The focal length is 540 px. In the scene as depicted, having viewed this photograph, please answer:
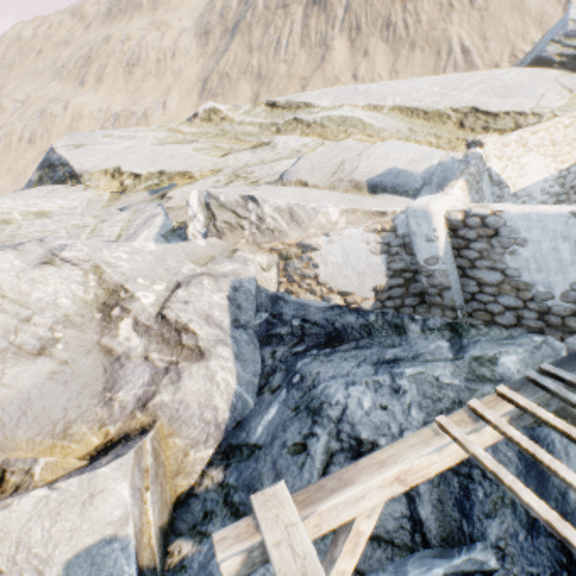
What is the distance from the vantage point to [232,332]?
29.2 feet

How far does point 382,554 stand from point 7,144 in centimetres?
8328

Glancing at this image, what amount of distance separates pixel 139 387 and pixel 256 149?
37.1ft

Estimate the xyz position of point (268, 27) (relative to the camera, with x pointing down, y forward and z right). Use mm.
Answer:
(-33208, 65951, -2444)

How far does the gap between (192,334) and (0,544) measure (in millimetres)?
3336

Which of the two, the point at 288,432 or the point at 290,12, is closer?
the point at 288,432

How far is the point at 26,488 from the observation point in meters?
6.87

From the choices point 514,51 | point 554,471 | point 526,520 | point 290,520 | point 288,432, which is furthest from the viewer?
point 514,51

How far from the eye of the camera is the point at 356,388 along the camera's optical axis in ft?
23.7

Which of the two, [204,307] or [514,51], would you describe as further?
[514,51]

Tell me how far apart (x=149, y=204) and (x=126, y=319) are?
7684 mm

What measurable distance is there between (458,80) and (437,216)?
1431 cm

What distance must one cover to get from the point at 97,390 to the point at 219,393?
5.88 feet

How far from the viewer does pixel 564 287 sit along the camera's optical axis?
319 inches

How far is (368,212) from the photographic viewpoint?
445 inches

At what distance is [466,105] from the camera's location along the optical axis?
1890cm

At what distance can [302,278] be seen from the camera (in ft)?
36.3

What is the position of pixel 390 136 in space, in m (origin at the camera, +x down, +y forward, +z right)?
(-5.42, 18.53, 3.65)

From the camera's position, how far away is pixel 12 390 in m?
7.84

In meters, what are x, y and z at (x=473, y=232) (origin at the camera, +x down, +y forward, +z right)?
(-0.95, 8.88, 3.14)

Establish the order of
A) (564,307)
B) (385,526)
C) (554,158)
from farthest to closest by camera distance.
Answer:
(554,158)
(564,307)
(385,526)

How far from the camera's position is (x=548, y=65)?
22.6 metres
